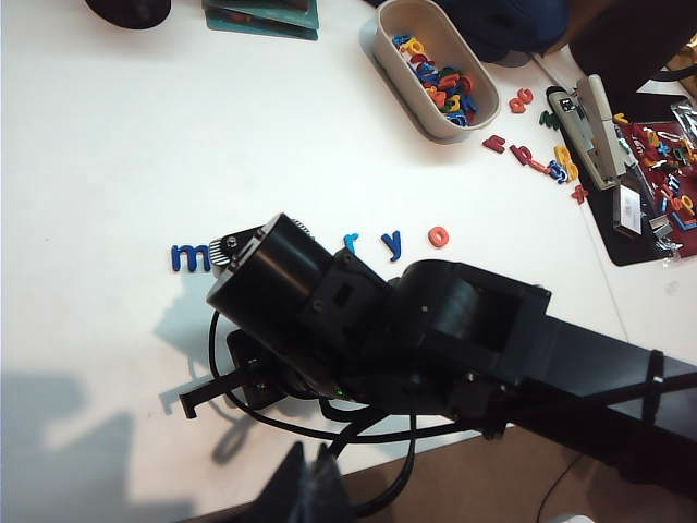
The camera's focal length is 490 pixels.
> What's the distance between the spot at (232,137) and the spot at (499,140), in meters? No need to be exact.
0.35 m
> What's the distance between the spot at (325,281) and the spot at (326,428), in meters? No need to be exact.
0.25 m
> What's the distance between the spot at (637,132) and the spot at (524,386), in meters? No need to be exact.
0.75 m
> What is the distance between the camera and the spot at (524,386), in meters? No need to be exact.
0.20 m
